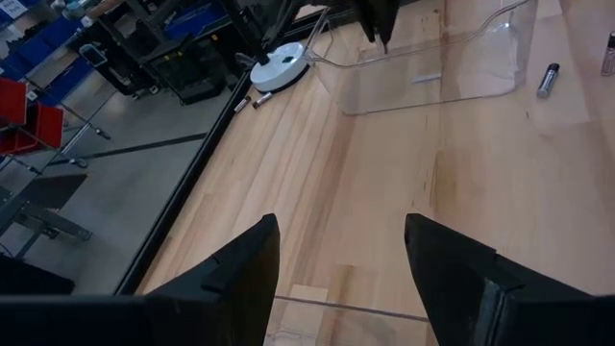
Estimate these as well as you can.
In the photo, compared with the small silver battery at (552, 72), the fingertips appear lower.
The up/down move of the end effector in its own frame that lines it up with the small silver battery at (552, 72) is 5 cm up.
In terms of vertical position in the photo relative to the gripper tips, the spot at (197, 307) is further down.
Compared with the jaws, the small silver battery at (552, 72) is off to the right.
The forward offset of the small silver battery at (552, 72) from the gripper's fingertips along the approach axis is 25 cm.
